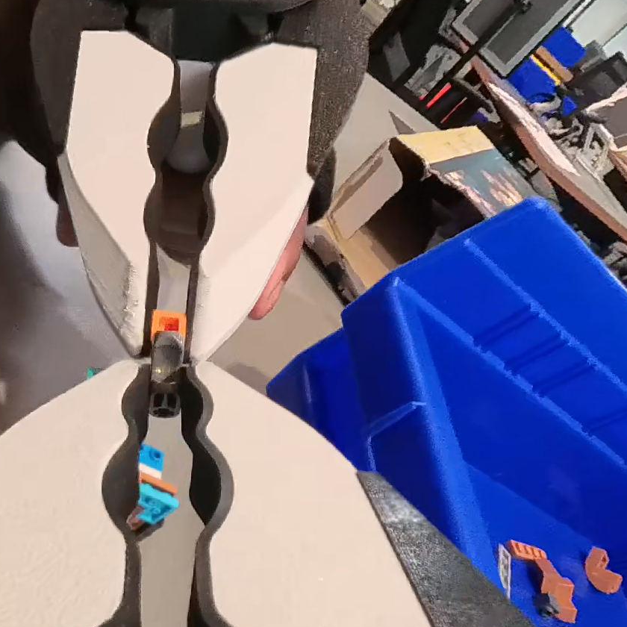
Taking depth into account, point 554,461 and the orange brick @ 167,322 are 27 cm apart.
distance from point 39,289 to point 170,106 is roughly 13 cm
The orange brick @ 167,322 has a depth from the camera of 14 cm.
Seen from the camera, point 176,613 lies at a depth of 20 cm.
